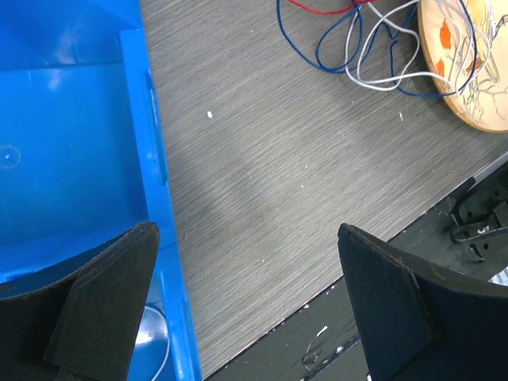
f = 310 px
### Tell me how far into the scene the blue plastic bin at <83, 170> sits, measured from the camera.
23.9 centimetres

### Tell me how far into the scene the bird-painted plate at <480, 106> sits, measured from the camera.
30.7 centimetres

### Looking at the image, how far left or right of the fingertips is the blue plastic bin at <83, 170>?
left: 12.8 centimetres

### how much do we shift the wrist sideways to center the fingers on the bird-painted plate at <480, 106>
right: 23.0 centimetres

